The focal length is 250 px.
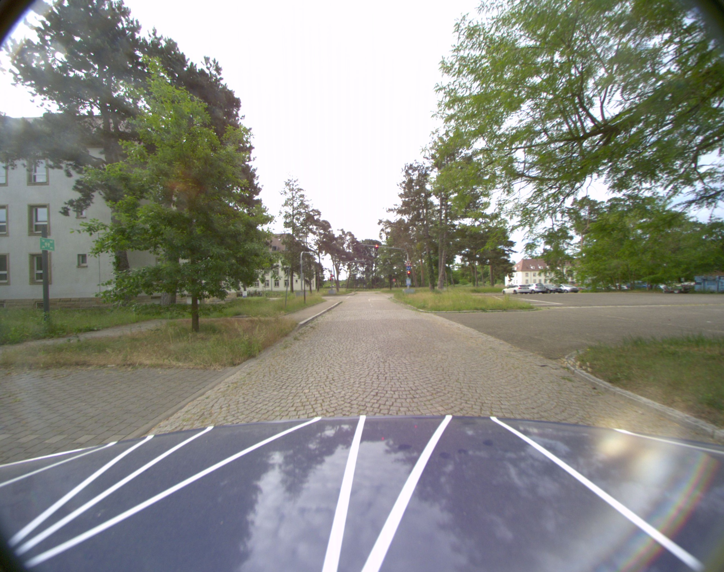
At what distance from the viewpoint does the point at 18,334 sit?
7.50 m

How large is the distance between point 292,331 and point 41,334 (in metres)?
7.67

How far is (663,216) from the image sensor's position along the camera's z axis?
3.75 meters

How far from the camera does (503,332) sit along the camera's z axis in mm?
8972

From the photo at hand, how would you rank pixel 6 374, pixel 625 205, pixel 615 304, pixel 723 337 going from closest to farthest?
pixel 625 205 < pixel 6 374 < pixel 723 337 < pixel 615 304

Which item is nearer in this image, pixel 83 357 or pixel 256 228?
pixel 83 357

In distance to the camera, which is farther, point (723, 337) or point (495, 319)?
point (495, 319)

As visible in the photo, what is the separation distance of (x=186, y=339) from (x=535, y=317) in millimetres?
14887

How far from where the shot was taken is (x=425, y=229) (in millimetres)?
35026

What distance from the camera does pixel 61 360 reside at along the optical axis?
5.73 m

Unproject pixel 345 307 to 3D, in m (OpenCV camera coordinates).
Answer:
(-1.48, 1.53, 21.15)

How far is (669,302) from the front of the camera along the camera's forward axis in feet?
60.8

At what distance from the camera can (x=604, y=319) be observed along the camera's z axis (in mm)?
11421

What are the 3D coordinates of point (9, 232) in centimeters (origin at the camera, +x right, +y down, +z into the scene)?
(-2486, -397, 1787)

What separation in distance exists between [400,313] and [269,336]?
9.43 metres

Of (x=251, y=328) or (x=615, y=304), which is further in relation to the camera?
(x=615, y=304)

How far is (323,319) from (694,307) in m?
23.4

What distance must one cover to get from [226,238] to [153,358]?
12.5 feet

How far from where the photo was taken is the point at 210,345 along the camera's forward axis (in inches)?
280

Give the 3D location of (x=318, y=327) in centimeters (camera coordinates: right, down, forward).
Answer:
(-193, 163, 1089)

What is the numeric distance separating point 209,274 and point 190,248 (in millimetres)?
836

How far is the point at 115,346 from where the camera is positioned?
700cm

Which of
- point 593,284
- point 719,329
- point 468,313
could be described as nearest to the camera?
point 719,329
